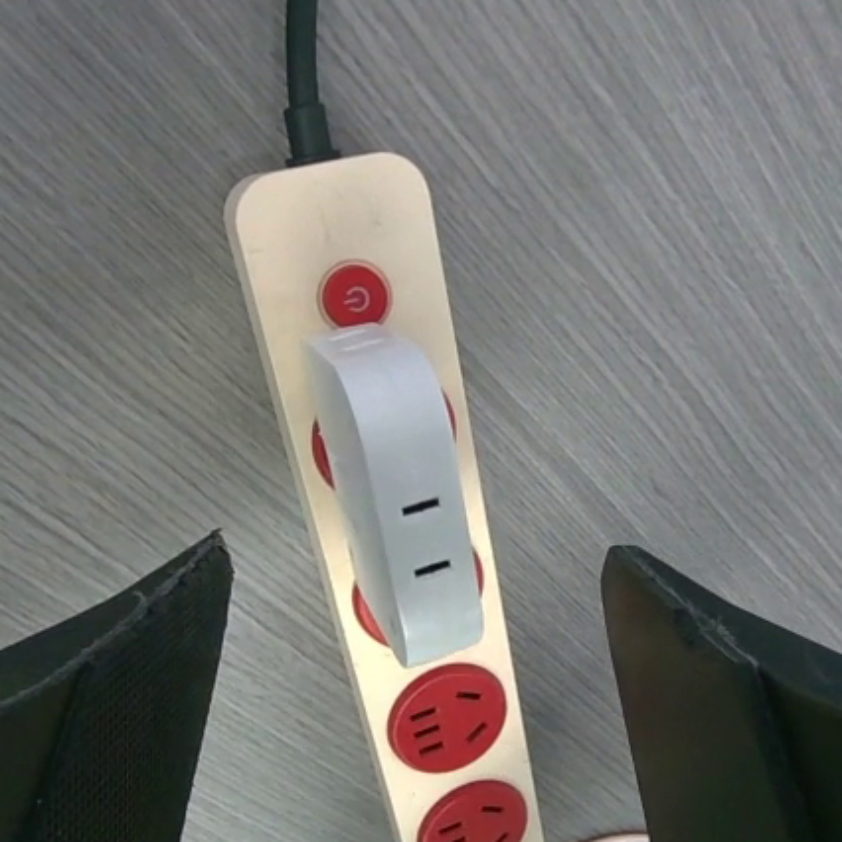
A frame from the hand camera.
If this photo were flipped upside down, would the white plastic plug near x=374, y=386 appear above the cream plastic power strip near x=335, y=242?
a) yes
b) no

a) yes

If the photo were a map with north at the top, would the white plastic plug be south of the cream plastic power strip?
a) yes
b) no

a) yes

